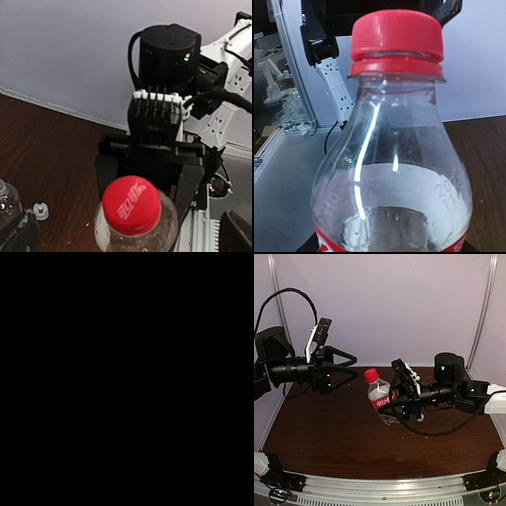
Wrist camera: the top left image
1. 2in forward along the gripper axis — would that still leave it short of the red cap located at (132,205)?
no
